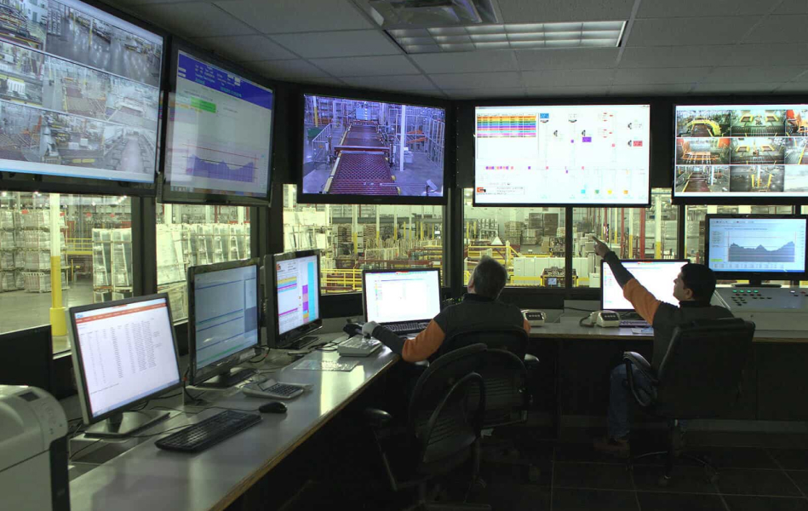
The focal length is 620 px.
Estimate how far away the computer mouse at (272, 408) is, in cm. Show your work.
Opposite edges: (258, 408), (287, 408)
Physical size ≈ 10.6 cm
Size in the image = 287 - 258 = 29 px
Depth = focal length * physical size / size in the image = 620 * 10.6 / 29 = 226.6 cm
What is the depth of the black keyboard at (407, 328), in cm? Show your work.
Opposite edges: (380, 324), (428, 323)
Physical size ≈ 30.6 cm
Size in the image = sqrt((428 - 380)^2 + (324 - 323)^2) = 48 px
Depth = focal length * physical size / size in the image = 620 * 30.6 / 48 = 395.2 cm
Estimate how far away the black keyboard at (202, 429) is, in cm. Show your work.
Opposite edges: (168, 451), (257, 412)
Physical size ≈ 31.6 cm
Size in the image = sqrt((257 - 168)^2 + (451 - 412)^2) = 97 px
Depth = focal length * physical size / size in the image = 620 * 31.6 / 97 = 202.0 cm
